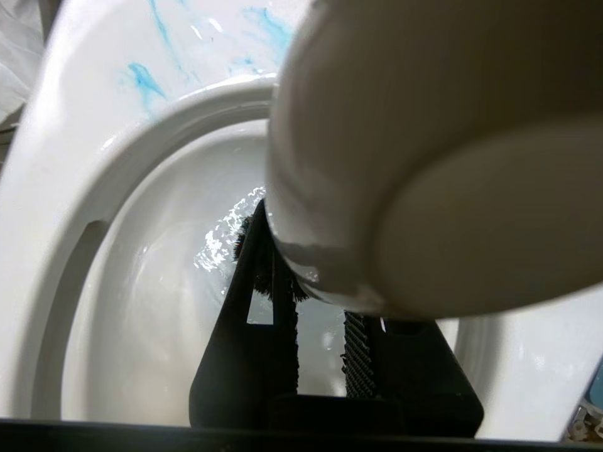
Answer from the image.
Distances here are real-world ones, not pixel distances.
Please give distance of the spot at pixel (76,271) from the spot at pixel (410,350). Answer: 255 mm
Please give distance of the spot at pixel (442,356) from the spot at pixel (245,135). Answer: 255 mm
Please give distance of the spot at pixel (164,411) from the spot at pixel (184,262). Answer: 134 mm
